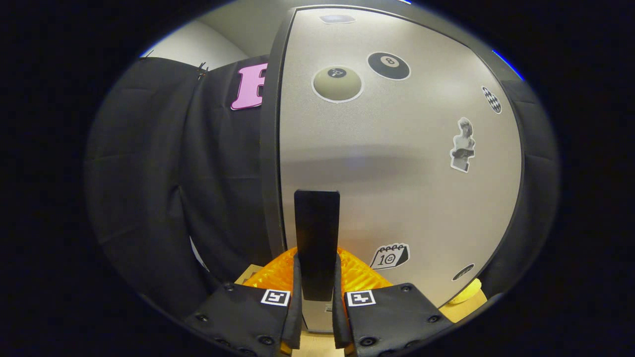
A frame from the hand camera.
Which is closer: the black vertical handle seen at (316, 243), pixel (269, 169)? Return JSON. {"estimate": "black vertical handle seen at (316, 243)"}
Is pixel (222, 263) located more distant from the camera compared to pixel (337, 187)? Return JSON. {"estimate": true}
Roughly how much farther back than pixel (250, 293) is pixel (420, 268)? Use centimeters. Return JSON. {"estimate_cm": 9}
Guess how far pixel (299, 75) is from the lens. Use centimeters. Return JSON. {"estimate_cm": 12}
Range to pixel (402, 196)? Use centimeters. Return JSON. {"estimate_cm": 13}
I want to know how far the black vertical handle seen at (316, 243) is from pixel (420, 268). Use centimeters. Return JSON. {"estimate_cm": 16}
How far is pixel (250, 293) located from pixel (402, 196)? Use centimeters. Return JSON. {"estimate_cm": 14}
